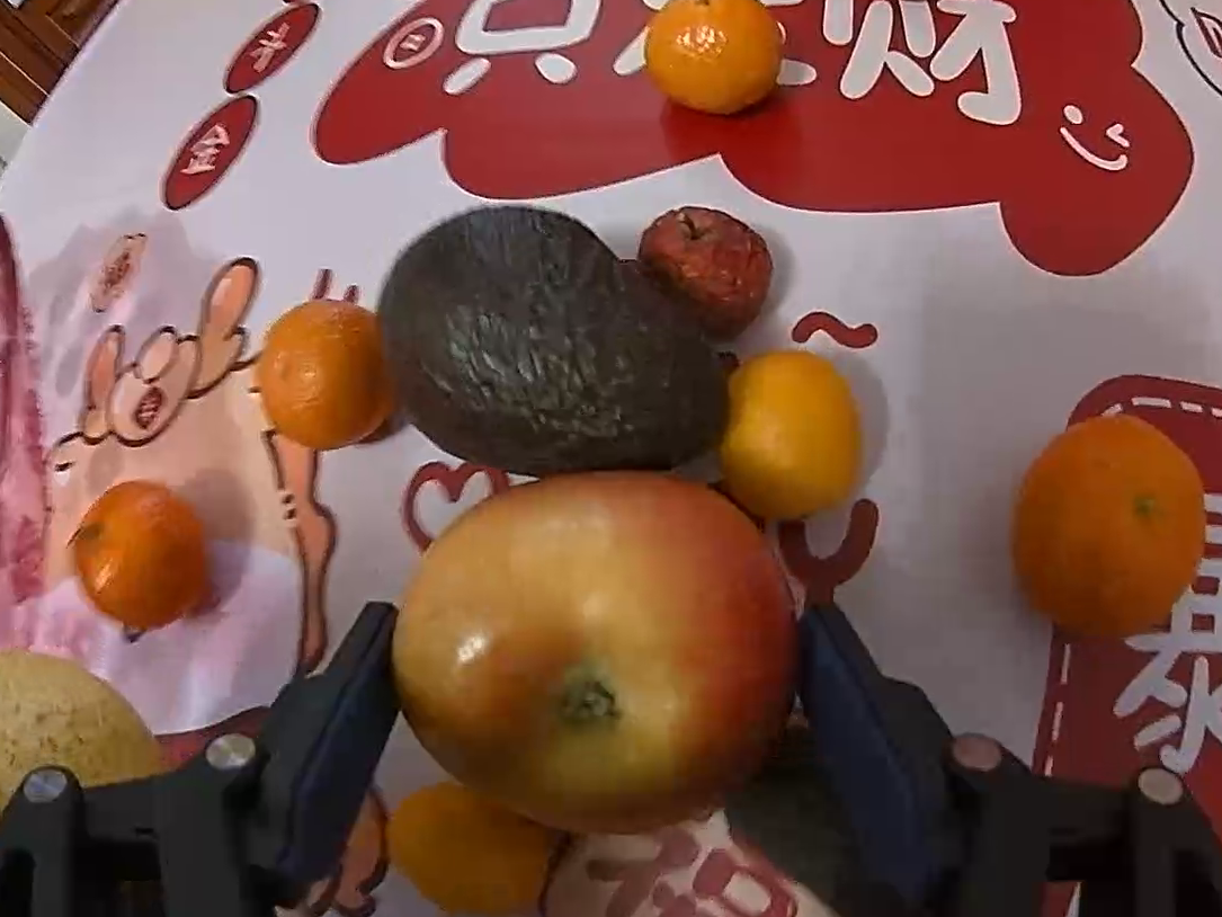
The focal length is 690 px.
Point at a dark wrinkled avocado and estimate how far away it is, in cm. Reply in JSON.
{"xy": [538, 345], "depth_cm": 12.8}
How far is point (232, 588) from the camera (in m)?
0.184
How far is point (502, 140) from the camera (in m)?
0.212
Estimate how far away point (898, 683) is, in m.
0.087
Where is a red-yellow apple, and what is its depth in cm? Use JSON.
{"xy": [595, 649], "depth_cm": 9.5}
